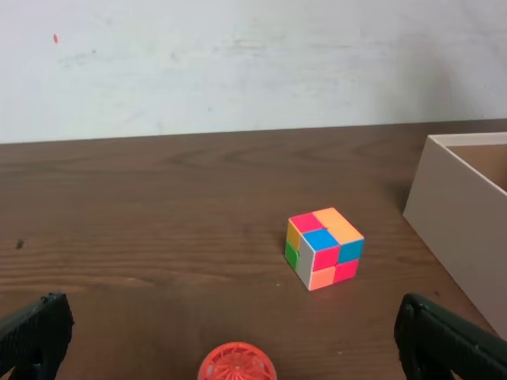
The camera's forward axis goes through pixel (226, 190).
Q: What is the position of the orange round toy in millimeters, measured from the camera along the axes x right, y up, z backward?
A: [5, -115, -229]
